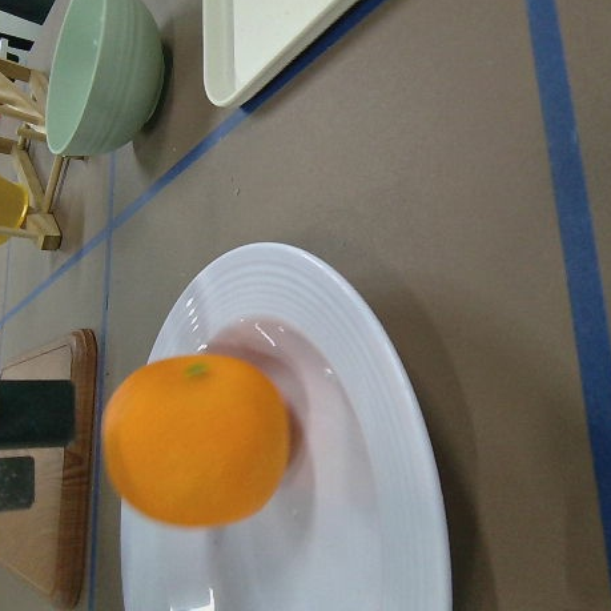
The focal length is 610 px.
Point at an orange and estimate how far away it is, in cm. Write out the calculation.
Pixel: (195, 425)
Endpoints: (102, 447), (289, 434)
Apparent span = sqrt((289 - 102)^2 + (447 - 434)^2) = 187 px
Actual span: about 7.4 cm
Distance from the camera = focal length * actual span / apparent span = 610 * 7.4 / 187 = 24.1 cm
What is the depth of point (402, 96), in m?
0.244
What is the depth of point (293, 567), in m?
0.248
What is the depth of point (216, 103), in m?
0.344
